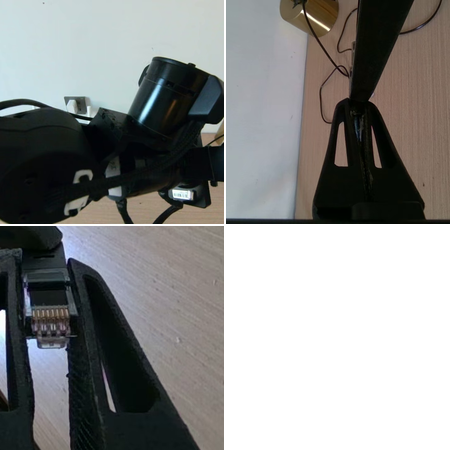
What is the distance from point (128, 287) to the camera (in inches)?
18.21

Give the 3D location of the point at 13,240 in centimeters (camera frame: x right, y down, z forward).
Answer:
(-2.8, -2.7, 12.5)

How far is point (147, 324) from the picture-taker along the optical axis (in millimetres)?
439

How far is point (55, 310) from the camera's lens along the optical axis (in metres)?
0.108

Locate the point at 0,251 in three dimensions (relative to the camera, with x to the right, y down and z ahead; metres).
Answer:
(-0.033, -0.026, 0.132)

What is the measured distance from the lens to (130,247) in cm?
47.5

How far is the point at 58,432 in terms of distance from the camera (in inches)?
18.07

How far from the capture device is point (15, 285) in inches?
4.47

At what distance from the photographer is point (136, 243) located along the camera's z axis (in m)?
0.473

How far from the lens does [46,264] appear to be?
0.126 metres

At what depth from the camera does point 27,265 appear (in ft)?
0.411

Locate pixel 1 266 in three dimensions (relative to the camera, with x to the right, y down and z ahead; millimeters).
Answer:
(-30, -20, 122)
